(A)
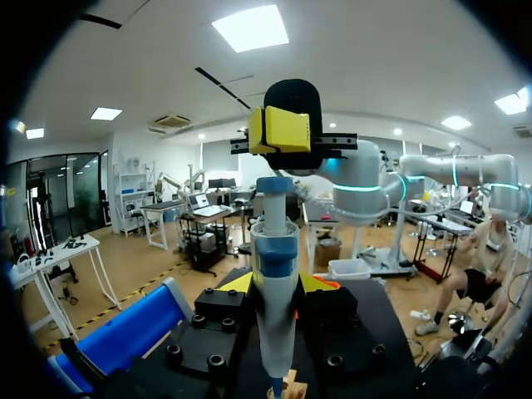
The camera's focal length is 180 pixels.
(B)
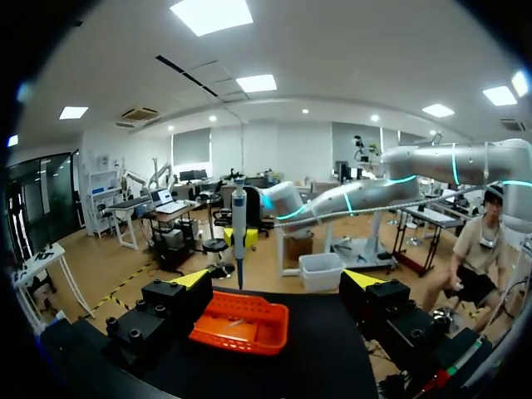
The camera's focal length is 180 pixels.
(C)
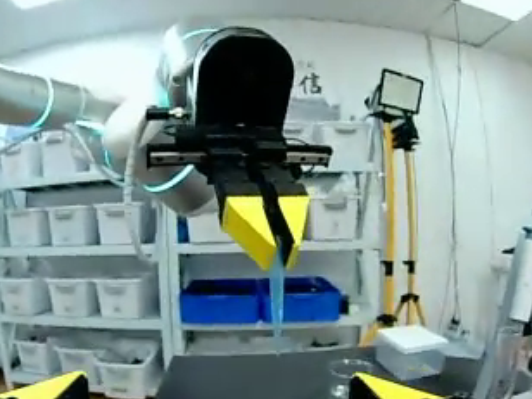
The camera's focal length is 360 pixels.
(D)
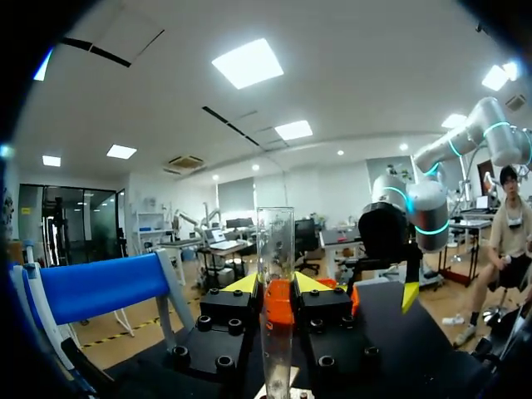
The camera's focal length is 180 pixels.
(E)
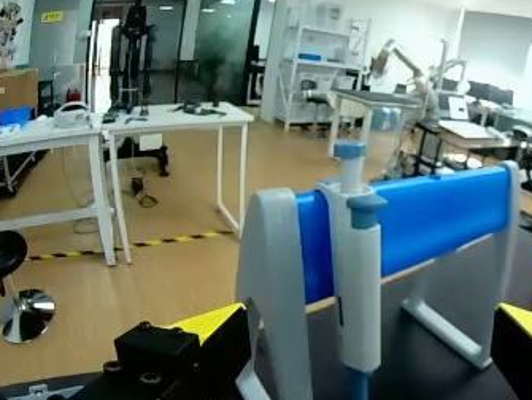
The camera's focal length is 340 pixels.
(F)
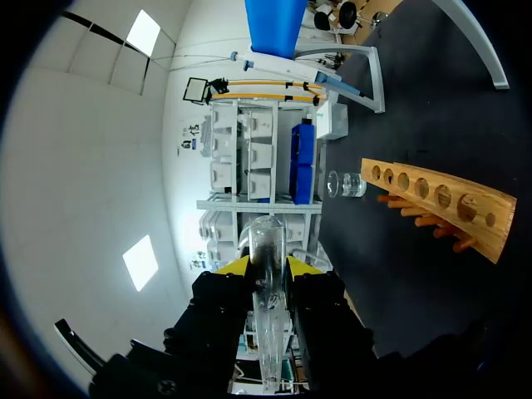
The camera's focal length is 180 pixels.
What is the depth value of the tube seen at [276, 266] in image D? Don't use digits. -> nine centimetres
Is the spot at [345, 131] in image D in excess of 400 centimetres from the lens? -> no
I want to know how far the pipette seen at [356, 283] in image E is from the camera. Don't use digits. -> eighteen centimetres
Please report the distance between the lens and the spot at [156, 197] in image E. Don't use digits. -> two hundred fifty-two centimetres
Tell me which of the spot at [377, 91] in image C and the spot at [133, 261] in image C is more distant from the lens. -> the spot at [133, 261] in image C
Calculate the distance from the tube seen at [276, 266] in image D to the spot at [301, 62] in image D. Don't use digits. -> two hundred eight centimetres
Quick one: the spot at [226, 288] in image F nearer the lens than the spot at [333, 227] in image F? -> yes
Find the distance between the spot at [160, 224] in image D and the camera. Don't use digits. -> four hundred twelve centimetres
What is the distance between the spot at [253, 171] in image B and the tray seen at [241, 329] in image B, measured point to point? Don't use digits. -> four hundred ninety-four centimetres
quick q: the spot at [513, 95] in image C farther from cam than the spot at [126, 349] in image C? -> yes
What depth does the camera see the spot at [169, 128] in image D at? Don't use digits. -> two hundred twenty-eight centimetres
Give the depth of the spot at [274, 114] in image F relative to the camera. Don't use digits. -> one hundred sixty-four centimetres
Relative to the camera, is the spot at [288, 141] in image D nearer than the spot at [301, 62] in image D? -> no
